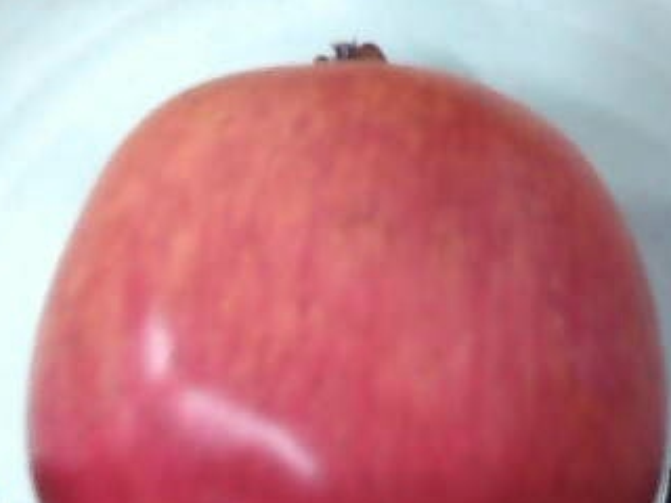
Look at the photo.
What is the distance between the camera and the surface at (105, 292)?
It's about 10 cm away.
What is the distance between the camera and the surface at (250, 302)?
It's about 9 cm away.
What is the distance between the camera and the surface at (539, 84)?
It's about 16 cm away.
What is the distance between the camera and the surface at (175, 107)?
It's about 11 cm away.
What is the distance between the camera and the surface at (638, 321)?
It's about 11 cm away.
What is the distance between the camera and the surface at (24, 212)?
It's about 18 cm away.
